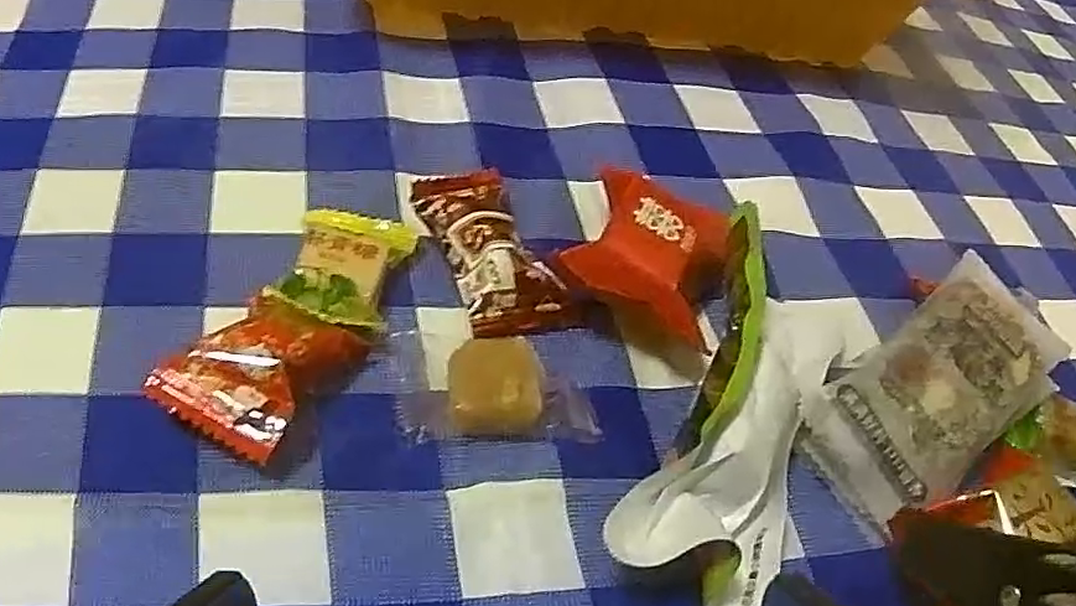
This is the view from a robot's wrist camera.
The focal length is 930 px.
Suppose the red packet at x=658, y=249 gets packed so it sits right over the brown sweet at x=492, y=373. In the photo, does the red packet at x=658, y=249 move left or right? left
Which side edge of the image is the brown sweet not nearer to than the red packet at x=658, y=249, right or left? right
